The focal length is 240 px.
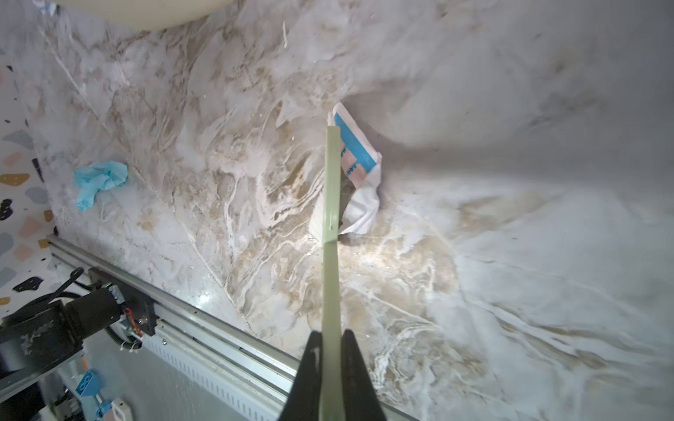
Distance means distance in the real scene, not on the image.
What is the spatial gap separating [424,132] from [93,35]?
433 mm

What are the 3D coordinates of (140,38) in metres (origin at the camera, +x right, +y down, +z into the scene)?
(-0.219, -0.183, 0.271)

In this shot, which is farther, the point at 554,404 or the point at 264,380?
the point at 264,380

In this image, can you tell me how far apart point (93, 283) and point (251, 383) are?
0.395 m

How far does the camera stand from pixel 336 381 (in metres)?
0.070

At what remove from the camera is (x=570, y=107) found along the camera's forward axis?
132 mm

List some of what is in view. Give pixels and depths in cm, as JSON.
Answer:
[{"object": "crumpled white paper scrap", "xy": [359, 171], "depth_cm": 18.8}]

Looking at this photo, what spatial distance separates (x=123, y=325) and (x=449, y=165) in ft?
2.160

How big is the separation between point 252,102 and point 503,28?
194mm

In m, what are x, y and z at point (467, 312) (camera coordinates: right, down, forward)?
(0.103, 0.074, 0.180)

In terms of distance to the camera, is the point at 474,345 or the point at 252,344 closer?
the point at 474,345

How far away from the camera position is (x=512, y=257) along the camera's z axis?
0.523ft

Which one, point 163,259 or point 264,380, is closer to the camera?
point 264,380

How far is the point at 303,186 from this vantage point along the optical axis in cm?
21.9

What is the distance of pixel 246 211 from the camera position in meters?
0.258

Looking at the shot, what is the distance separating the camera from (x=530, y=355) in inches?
6.59

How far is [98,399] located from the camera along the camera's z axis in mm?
648

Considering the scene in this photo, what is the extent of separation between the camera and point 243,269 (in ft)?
0.924
